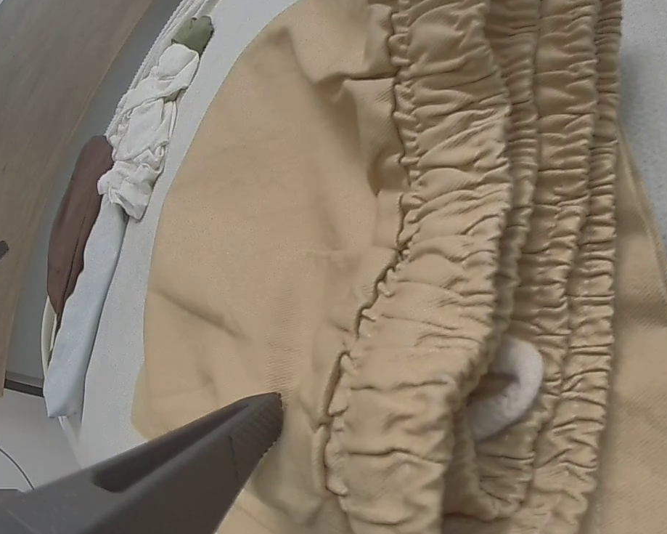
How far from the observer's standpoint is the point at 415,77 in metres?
0.077

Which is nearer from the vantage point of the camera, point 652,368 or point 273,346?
point 652,368

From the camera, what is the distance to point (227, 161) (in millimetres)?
172

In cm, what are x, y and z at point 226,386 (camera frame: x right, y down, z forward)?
(-3.6, 3.9, 12.8)

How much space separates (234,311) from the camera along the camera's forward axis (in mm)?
133

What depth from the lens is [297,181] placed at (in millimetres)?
136

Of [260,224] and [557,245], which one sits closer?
[557,245]

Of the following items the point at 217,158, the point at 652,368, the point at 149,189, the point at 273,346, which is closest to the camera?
the point at 652,368

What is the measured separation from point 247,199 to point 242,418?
3.59 inches

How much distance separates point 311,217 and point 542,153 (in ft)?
0.253

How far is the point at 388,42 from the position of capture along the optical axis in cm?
8.4

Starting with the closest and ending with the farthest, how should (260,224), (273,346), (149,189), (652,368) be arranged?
(652,368)
(273,346)
(260,224)
(149,189)

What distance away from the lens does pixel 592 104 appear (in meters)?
0.064

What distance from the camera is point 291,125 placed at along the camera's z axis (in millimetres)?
146

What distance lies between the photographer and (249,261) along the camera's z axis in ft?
0.459

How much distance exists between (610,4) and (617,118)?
3.1cm

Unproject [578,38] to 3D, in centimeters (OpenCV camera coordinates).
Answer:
(5.3, -5.2, 6.3)

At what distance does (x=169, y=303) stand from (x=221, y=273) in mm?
31

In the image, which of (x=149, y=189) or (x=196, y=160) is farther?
(x=149, y=189)

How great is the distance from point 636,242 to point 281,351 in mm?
99

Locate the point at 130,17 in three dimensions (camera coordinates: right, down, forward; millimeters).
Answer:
(-675, -713, 996)

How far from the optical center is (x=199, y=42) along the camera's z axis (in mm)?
487

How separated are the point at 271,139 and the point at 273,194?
2.6cm
